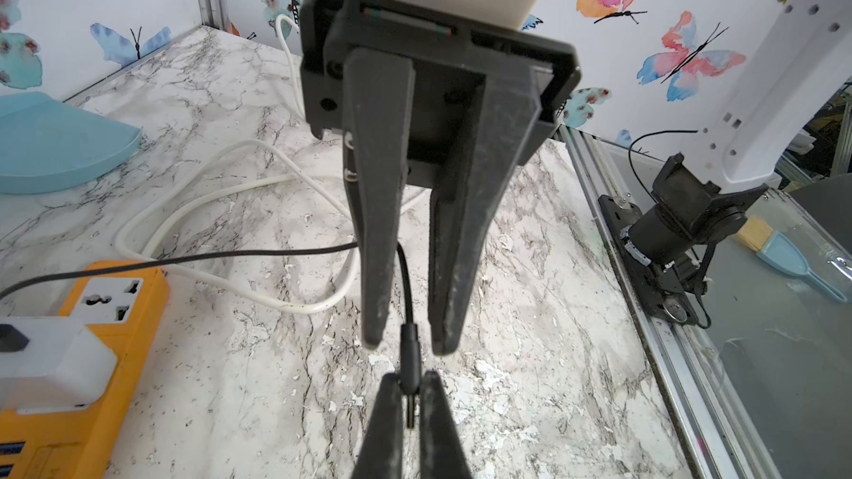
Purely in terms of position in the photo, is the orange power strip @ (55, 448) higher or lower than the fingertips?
lower
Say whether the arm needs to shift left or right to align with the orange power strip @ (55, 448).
left
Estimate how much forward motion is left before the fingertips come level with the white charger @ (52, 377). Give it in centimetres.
4.5 cm
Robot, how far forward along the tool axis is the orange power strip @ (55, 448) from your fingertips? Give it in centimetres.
3.9 cm
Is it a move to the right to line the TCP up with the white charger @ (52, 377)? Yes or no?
no
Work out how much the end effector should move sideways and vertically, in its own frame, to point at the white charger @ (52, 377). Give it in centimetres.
left by 17.8 cm; down by 5.8 cm
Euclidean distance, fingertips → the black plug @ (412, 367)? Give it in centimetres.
1.1 cm
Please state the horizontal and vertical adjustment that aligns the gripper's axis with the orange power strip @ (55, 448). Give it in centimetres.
left by 19.4 cm; down by 10.6 cm
